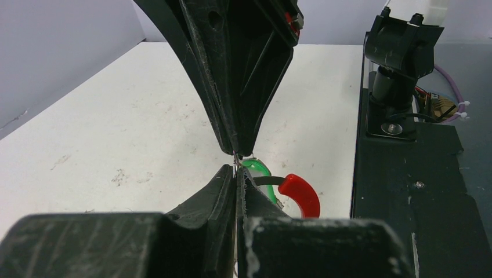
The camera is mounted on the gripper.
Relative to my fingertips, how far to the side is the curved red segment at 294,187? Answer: Right 3.8 cm
